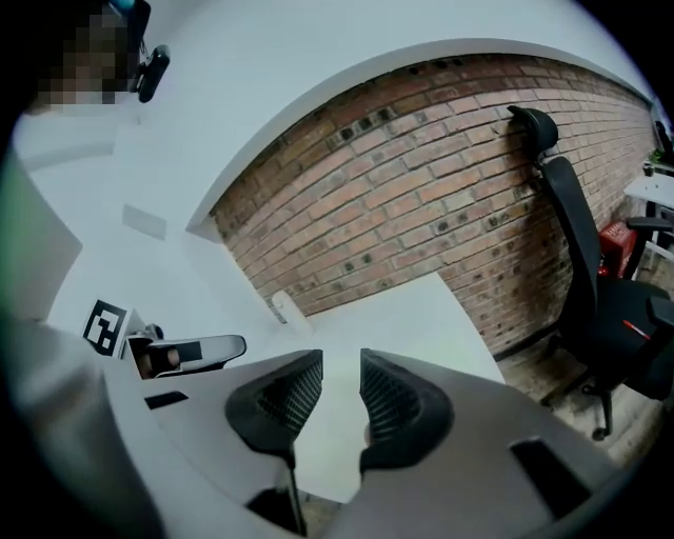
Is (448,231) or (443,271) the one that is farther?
(443,271)

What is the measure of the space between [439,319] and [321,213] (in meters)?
0.518

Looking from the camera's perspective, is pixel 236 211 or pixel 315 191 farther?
pixel 236 211

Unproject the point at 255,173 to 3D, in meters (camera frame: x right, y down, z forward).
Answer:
(-0.342, -0.400, 0.556)

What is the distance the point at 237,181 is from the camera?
58.5 cm

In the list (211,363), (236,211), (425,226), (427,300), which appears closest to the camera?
(211,363)

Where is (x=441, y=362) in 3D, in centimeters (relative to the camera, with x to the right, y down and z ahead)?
(22.3, 20.0, 27.8)

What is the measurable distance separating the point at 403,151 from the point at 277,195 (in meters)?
0.488

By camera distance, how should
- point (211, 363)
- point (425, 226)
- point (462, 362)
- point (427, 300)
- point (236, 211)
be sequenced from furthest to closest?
1. point (236, 211)
2. point (425, 226)
3. point (427, 300)
4. point (462, 362)
5. point (211, 363)

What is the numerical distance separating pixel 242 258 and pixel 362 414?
2.651ft

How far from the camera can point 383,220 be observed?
1.744ft

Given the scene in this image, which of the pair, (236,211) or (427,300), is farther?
(236,211)

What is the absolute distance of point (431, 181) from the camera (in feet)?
1.462

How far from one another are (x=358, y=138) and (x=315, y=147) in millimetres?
153

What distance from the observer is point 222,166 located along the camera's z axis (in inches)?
16.34

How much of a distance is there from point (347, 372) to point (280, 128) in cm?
76.9

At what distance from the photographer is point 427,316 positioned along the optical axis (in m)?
0.411

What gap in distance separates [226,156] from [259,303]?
0.700m

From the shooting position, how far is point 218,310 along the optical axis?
2.025ft

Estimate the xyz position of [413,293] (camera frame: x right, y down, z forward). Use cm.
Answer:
(26.6, 8.3, 53.1)

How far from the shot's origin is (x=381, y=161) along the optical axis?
0.457 meters

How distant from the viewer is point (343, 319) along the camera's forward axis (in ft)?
2.007

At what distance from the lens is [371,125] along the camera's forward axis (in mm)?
413
